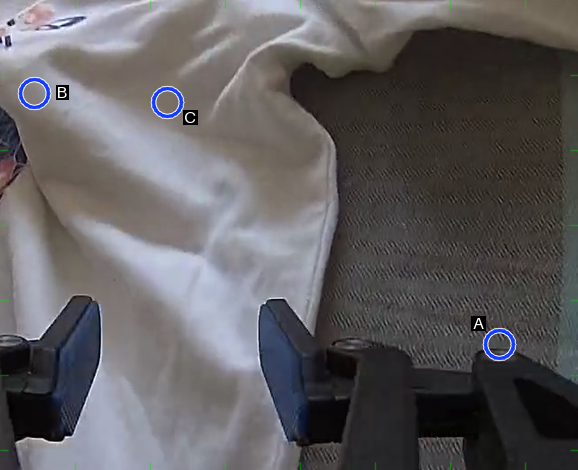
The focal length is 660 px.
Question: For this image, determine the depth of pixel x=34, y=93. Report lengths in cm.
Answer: 26.2 cm.

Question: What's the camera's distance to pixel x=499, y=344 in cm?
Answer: 18.9 cm.

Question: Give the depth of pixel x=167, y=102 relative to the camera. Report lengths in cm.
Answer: 26.2 cm.

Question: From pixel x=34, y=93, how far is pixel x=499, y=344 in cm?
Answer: 20.6 cm.

